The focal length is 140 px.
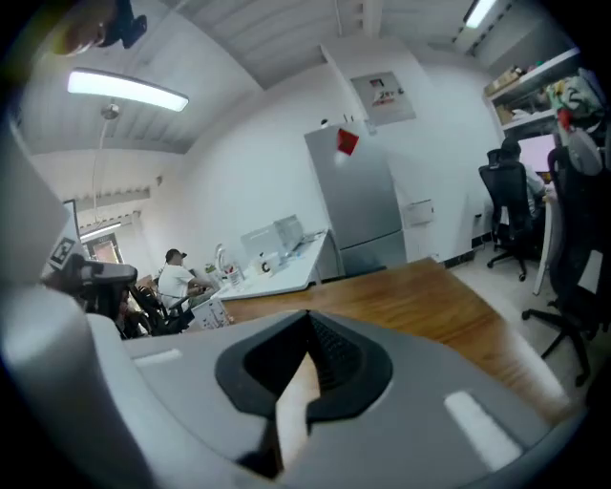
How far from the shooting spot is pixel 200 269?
77.26 inches

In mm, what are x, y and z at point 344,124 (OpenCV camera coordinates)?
(263, -814, 833)

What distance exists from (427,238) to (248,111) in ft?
7.690

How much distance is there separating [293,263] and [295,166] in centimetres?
99.9

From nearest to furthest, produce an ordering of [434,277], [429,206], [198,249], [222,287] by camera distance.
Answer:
1. [434,277]
2. [222,287]
3. [429,206]
4. [198,249]

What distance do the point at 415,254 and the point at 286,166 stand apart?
5.169ft

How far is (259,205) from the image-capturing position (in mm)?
1490

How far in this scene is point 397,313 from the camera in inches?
11.60

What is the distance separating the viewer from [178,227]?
188.0 centimetres

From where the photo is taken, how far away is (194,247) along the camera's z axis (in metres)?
1.867

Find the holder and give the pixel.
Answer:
[211, 313]

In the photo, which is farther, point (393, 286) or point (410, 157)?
point (410, 157)

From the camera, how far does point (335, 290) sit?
478 mm

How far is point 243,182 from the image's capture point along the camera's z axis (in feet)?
4.789

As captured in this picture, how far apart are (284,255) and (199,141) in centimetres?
199.3

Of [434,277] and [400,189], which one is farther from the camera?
[400,189]

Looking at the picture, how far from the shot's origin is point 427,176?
106.3 centimetres

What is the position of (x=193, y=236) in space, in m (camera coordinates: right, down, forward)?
(-1.670, -0.071, 1.817)
